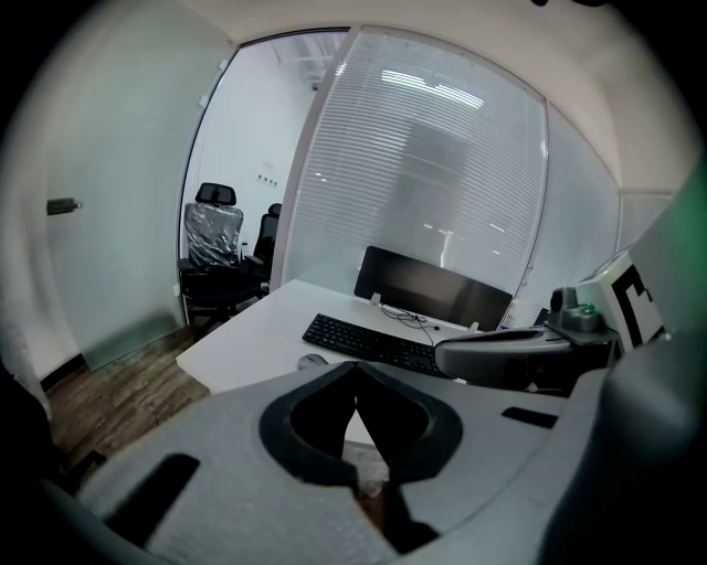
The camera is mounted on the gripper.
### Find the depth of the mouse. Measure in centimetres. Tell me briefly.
Estimated at 33.3 centimeters.

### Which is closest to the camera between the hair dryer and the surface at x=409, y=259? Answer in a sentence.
This photo doesn't show any hair dryer.

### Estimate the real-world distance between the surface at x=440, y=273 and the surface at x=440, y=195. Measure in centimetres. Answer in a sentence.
It's about 34.8 centimeters.

